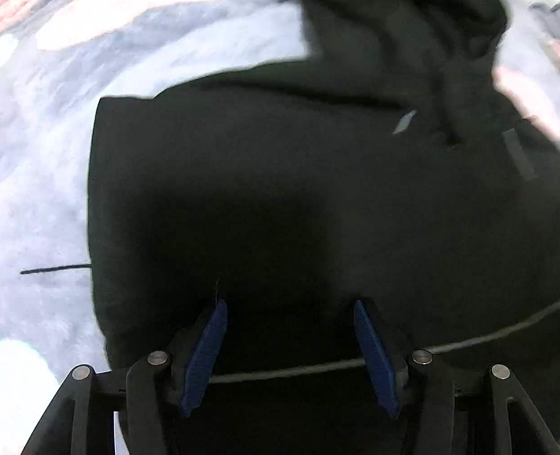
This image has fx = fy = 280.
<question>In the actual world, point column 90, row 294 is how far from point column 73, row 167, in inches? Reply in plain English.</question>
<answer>Straight-line distance, point column 90, row 294 to point column 73, row 167: 3 inches.</answer>
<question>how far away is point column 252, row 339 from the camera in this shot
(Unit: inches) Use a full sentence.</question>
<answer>The estimated depth of point column 252, row 339 from the camera is 5 inches.</answer>
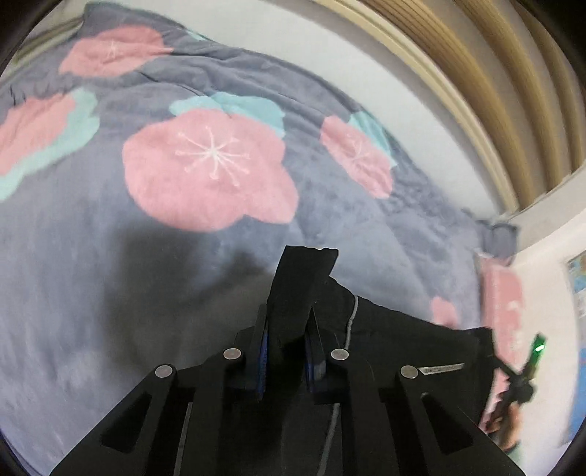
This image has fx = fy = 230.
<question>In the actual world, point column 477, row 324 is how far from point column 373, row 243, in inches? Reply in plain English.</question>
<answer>Straight-line distance, point column 477, row 324 to point column 373, row 243: 23 inches.</answer>
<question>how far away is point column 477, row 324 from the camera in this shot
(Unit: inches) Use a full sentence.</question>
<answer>The estimated depth of point column 477, row 324 from the camera is 21 inches.</answer>
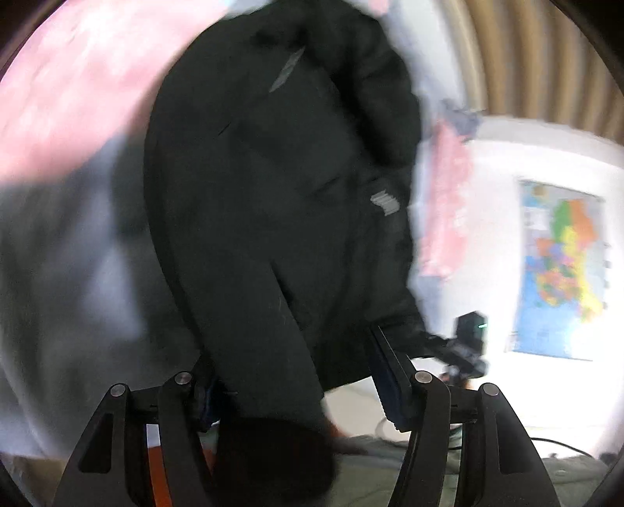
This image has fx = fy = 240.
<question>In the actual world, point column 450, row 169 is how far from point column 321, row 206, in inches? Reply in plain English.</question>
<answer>Straight-line distance, point column 450, row 169 to point column 321, row 206: 36 inches.</answer>
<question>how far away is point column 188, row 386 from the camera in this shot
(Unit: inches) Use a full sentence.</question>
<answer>The estimated depth of point column 188, row 386 from the camera is 3 inches.</answer>
